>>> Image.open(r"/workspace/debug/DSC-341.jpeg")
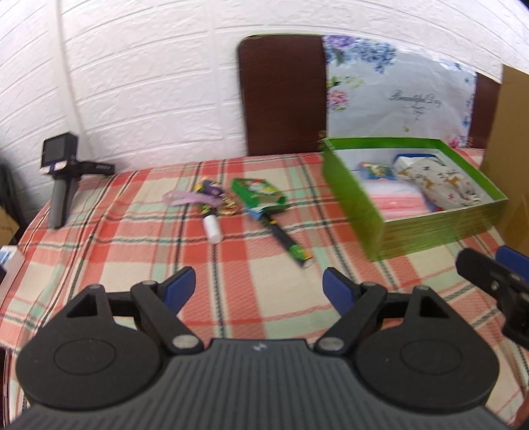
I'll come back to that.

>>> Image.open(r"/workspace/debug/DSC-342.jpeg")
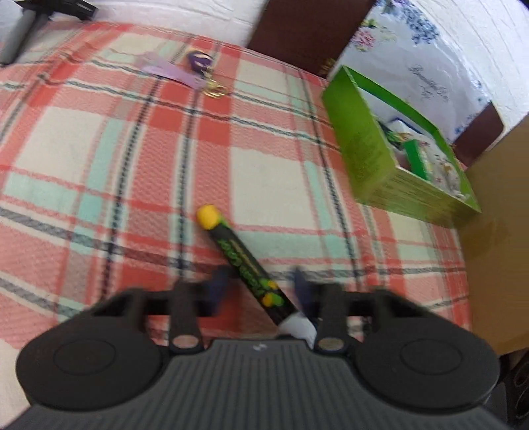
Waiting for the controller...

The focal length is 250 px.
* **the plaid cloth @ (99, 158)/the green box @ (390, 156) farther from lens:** the green box
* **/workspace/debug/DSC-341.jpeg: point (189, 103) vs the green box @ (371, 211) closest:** the green box @ (371, 211)
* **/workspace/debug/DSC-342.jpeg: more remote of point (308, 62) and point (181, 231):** point (308, 62)
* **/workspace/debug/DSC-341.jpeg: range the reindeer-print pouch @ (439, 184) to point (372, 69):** 28 centimeters
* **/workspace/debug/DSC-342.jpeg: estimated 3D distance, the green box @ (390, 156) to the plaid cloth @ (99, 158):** 26 centimeters
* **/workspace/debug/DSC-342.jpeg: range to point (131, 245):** 15 centimeters
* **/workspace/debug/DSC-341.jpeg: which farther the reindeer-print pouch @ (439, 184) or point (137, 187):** point (137, 187)
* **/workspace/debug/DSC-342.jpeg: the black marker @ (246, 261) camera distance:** 15 centimeters
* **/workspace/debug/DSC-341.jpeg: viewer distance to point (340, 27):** 36 centimeters
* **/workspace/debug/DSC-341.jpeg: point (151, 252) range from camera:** 30 centimeters
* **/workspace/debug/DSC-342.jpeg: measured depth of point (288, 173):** 23 centimeters
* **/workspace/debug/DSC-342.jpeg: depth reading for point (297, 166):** 24 centimeters
